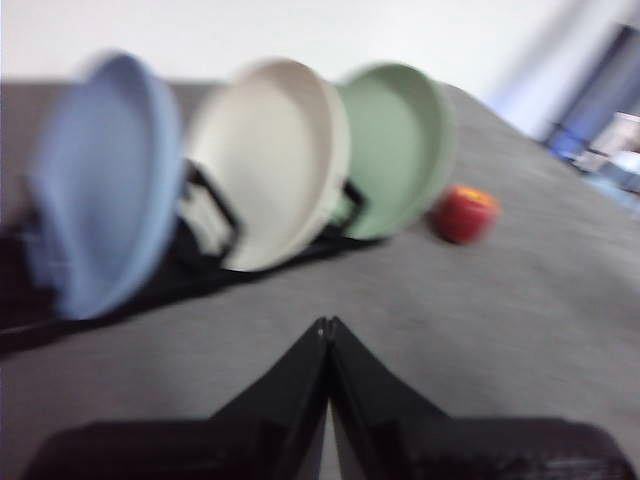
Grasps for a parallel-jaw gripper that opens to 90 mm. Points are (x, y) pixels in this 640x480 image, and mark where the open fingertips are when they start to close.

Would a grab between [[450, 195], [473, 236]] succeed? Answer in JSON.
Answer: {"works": true}

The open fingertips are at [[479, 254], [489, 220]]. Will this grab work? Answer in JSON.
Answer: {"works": false, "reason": "slips"}

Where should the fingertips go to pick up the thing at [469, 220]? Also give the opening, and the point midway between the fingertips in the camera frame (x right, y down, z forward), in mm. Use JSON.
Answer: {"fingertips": [[439, 195], [485, 235]], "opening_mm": 81, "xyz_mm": [171, -33, 579]}

